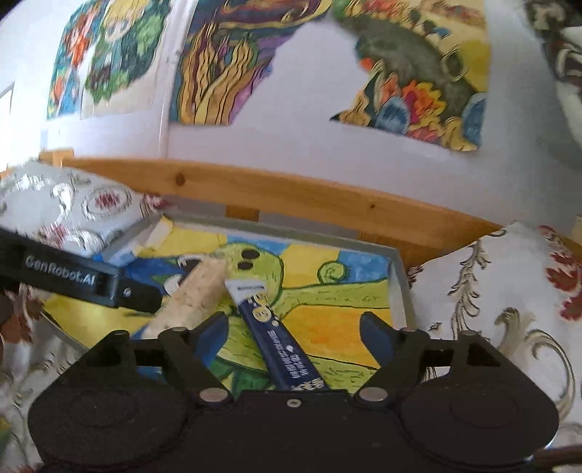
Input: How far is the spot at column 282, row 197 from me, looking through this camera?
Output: 35.8 centimetres
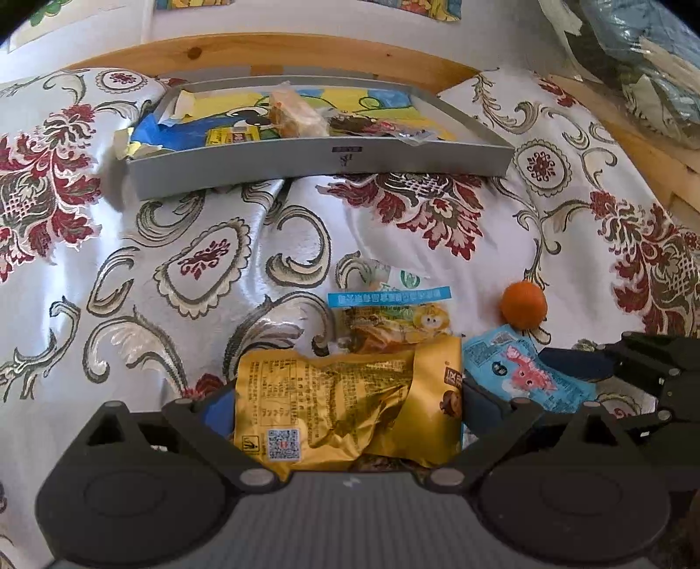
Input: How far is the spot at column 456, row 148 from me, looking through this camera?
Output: 24.9 centimetres
